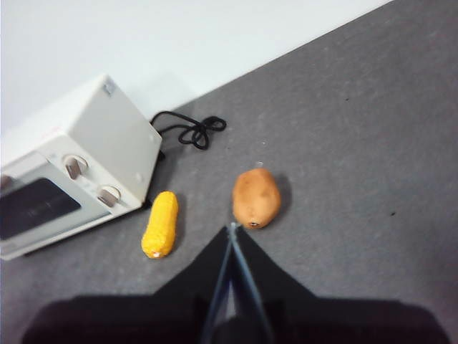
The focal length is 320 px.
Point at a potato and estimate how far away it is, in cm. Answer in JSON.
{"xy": [256, 198], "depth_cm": 40.7}
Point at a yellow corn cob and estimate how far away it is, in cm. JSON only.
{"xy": [160, 223], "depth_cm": 48.8}
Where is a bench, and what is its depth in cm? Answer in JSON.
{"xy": [358, 144], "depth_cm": 45.4}
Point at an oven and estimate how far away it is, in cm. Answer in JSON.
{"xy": [79, 165], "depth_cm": 49.8}
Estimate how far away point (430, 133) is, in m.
0.407
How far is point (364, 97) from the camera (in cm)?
51.8
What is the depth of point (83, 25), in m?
0.734
